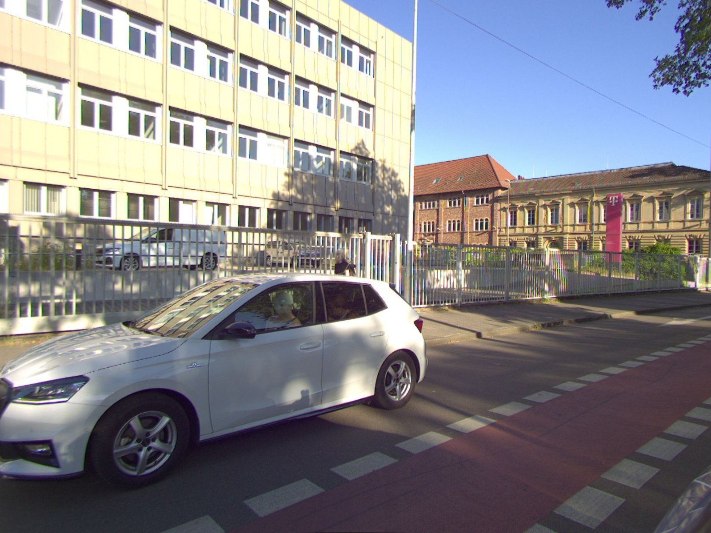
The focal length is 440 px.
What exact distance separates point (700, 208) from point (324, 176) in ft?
130

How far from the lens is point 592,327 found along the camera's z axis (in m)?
10.8

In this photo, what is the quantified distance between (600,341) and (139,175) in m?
24.5

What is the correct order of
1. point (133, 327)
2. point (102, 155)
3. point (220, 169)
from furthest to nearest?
point (220, 169) > point (102, 155) > point (133, 327)

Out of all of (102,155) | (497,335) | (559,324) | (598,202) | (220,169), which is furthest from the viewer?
(598,202)

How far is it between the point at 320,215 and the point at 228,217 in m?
9.70

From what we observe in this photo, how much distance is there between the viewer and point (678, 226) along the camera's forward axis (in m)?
46.9

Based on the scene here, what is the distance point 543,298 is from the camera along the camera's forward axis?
53.2ft

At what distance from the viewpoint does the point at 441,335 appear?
8.91m

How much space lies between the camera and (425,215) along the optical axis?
2750 inches

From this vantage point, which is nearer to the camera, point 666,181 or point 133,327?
point 133,327

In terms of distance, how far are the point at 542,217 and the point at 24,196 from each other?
177ft

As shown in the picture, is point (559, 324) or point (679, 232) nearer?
point (559, 324)

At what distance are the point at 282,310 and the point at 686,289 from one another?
26789 mm

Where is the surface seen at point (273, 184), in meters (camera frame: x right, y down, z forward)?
(-5.91, -5.70, 31.81)

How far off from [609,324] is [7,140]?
26.0m

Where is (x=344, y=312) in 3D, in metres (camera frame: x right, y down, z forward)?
(-0.13, 0.49, 4.90)

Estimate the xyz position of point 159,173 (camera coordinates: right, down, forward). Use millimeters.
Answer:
(-11538, -5298, 25872)

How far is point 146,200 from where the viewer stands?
101 feet

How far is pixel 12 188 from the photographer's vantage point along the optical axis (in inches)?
825

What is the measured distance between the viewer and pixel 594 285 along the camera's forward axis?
63.5 feet

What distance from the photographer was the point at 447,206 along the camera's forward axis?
6704 cm

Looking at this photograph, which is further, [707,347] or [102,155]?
[102,155]
